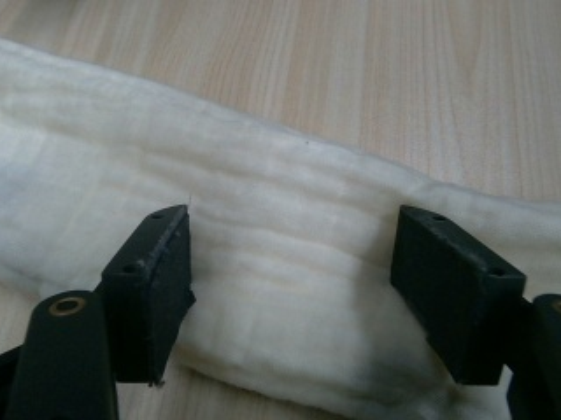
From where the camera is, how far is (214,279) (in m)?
0.09

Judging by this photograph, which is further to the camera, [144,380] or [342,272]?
[342,272]

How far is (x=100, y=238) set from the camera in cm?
9.2

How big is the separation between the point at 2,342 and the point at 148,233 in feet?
0.20

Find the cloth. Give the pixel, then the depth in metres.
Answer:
[63,175], 0.099 metres

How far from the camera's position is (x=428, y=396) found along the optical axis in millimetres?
84

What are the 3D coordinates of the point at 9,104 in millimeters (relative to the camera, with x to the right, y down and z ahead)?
(-79, -31, 106)

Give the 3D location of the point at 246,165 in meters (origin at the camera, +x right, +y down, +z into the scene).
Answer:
(-0.009, -0.012, 0.101)

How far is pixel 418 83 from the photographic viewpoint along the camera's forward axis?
0.473ft

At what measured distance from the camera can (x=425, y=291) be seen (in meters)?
0.08

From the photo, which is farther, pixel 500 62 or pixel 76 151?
pixel 500 62

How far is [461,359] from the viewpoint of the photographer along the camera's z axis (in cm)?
7.3

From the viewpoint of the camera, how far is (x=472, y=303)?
0.230 ft

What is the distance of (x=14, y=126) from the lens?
0.346ft

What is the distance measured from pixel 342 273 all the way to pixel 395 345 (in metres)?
0.02

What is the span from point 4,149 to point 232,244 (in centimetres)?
7.0

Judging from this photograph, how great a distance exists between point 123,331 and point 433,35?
0.508 feet

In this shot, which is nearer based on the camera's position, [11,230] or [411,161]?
[11,230]
